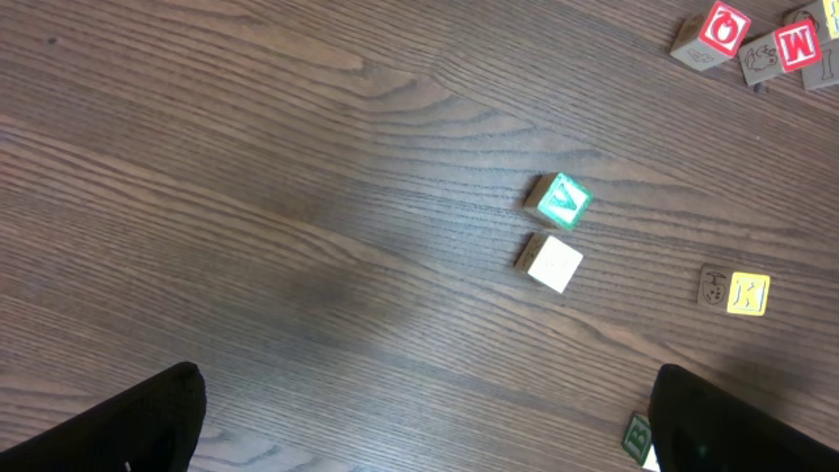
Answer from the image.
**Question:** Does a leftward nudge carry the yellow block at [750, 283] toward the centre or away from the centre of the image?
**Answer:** Toward the centre.

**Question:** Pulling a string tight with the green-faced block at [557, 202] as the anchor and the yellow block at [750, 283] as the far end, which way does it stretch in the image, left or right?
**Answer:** Right.

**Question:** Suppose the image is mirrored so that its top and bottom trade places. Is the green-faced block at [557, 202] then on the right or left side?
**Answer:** Right.

